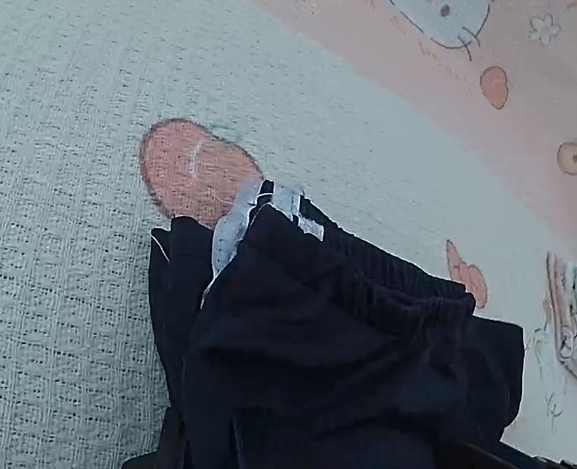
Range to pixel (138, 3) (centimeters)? From where the picture was taken, pixel (138, 3) is about 17.5 cm away.
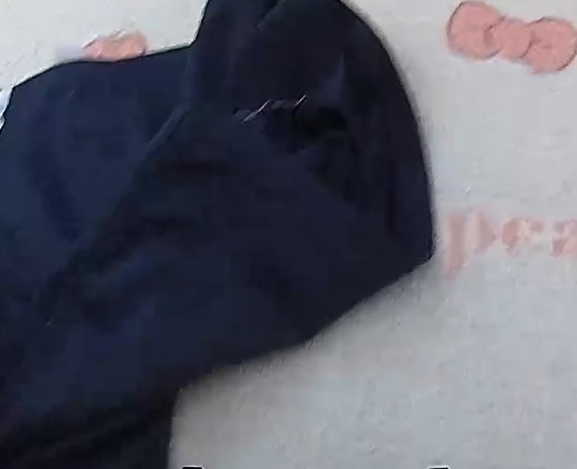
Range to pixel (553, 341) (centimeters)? From where the picture was taken, pixel (553, 341) is about 16.5 cm away.
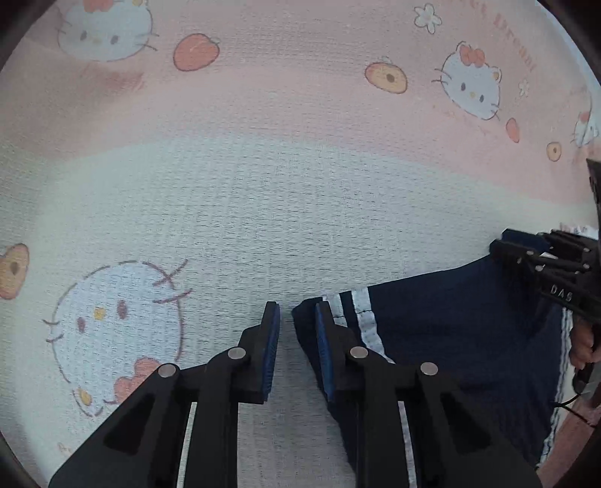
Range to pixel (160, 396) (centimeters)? From where the picture was taken, pixel (160, 396) is about 5.4 cm away.
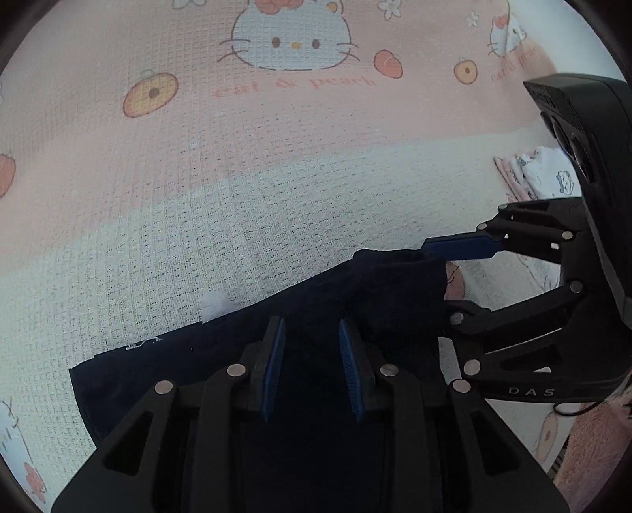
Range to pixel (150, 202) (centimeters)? From where the picture was taken, pixel (150, 202) is about 15.1 cm away.
